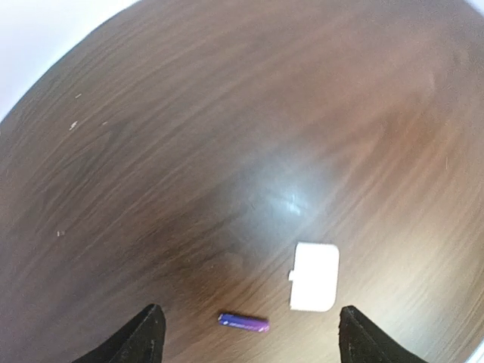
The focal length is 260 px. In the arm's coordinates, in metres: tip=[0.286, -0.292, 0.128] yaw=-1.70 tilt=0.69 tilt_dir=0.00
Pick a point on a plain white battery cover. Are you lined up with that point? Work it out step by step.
Plain white battery cover: at (313, 276)
Going straight down, the gripper lands at: (265, 285)
Gap right in the picture ≈ 0.041 m
Gap up in the picture ≈ 0.007 m
Picture right, in the arm's axes = (cos(yaw), sin(yaw)) = (cos(-1.70), sin(-1.70)) = (-0.129, -0.992)
Picture up, in the arm's axes = (-sin(yaw), cos(yaw)) = (0.992, -0.129)
Move = gap right · picture right + gap up · picture up = 0.041 · (-0.129, -0.992) + 0.007 · (0.992, -0.129) = (0.002, -0.042) m
New position = tip + move = (0.286, -0.292) + (0.002, -0.042) = (0.288, -0.334) m
Length of the move = √(0.002² + (-0.042)²) = 0.042 m
Lined up (within 0.02 m)? 0.042 ≥ 0.02, so no
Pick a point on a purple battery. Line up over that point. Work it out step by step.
Purple battery: at (247, 323)
Going straight down, the gripper lands at: (265, 285)
Gap right in the picture ≈ -0.016 m
Gap up in the picture ≈ -0.034 m
Picture right, in the arm's axes = (cos(yaw), sin(yaw)) = (cos(-1.70), sin(-1.70)) = (-0.129, -0.992)
Picture up, in the arm's axes = (-sin(yaw), cos(yaw)) = (0.992, -0.129)
Move = gap right · picture right + gap up · picture up = -0.016 · (-0.129, -0.992) + (-0.034) · (0.992, -0.129) = (-0.032, 0.020) m
New position = tip + move = (0.286, -0.292) + (-0.032, 0.020) = (0.254, -0.272) m
Length of the move = √((-0.032)² + 0.020²) = 0.038 m
Lined up before moving (within 0.02 m)? 0.038 ≥ 0.02, so no
